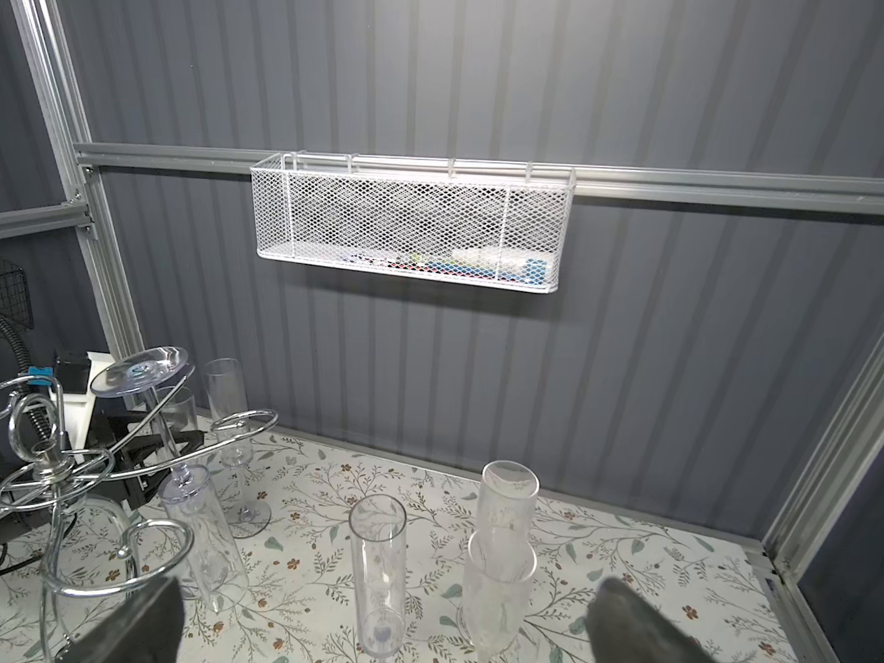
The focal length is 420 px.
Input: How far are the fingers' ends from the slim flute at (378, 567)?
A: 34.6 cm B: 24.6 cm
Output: B
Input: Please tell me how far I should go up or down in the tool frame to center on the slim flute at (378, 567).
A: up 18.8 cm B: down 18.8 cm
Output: B
